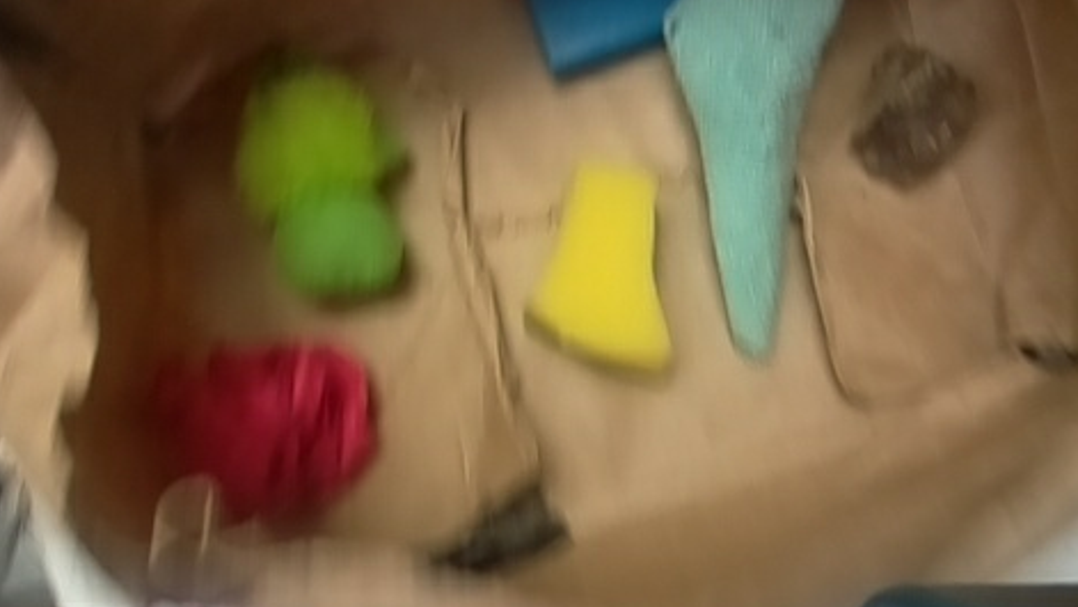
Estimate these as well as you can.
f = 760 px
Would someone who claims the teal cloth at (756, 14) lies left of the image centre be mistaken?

yes

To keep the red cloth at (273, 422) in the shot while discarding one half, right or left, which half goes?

right

